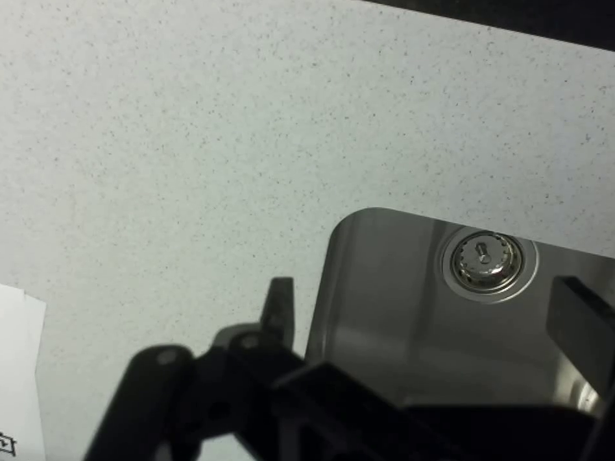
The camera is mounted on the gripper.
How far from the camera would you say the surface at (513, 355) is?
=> 62.5 cm
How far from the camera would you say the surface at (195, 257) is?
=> 45.9 cm
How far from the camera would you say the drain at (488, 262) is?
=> 59.3 cm
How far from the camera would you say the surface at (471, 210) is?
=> 39.2 cm
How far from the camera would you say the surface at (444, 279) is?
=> 60.2 cm
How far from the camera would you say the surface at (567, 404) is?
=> 61.3 cm
